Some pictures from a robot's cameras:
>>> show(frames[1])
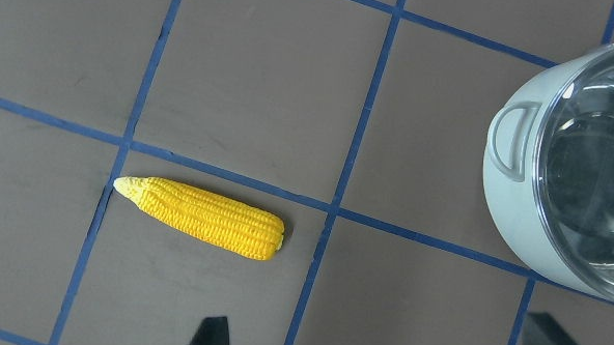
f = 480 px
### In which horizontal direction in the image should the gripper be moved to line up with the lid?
right

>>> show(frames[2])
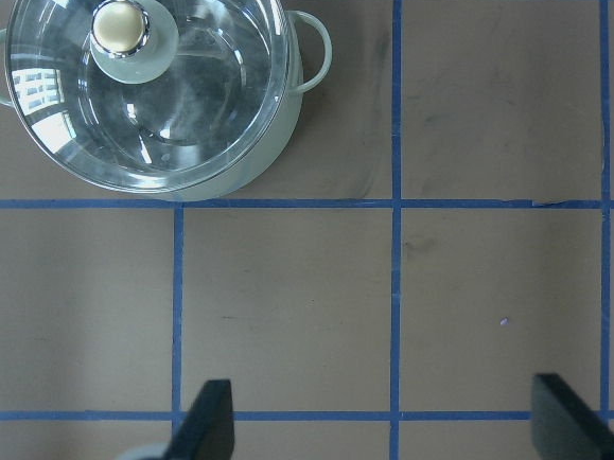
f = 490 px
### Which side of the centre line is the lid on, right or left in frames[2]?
left

